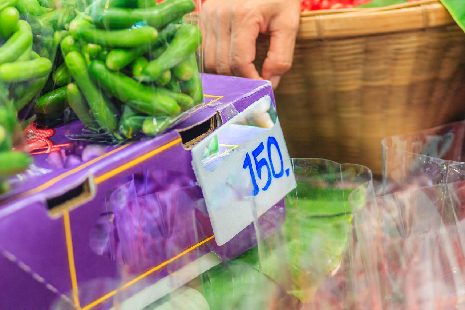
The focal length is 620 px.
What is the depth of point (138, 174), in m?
0.49
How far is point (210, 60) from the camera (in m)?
0.71
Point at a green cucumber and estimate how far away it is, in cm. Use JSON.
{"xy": [134, 92], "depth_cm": 49.5}
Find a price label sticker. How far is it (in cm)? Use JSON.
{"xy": [243, 169], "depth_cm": 55.2}
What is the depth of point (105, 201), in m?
0.47
